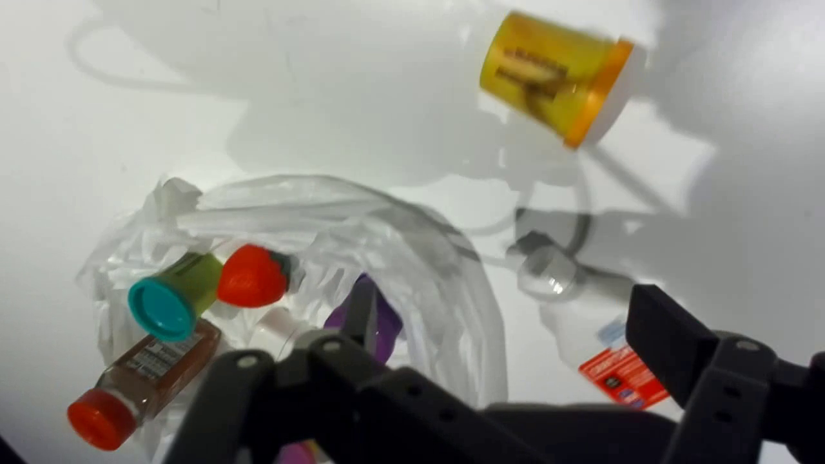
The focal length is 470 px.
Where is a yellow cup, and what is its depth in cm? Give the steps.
Position in the image: (551, 69)
Endpoints: (494, 37), (605, 97)
Size in pixels = √((605 − 494)² + (97 − 37)²) = 126 px
Physical size ≈ 5.6 cm
Depth = focal length × physical size ÷ size in pixels = 470 × 5.6 ÷ 126 = 20.9 cm
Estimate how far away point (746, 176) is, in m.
0.238
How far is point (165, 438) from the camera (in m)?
0.403
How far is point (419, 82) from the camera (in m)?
0.265
